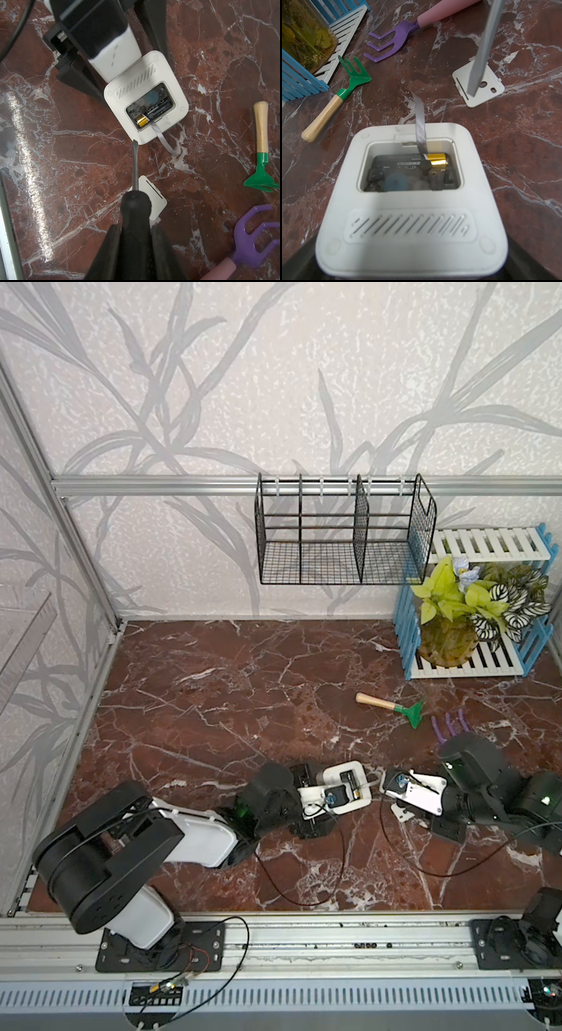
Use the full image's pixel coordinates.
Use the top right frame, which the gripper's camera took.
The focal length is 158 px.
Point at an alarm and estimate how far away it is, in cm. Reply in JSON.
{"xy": [406, 254], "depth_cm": 6.2}
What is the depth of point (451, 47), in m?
0.221
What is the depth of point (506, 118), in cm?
14.3
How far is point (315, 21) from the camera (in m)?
0.369
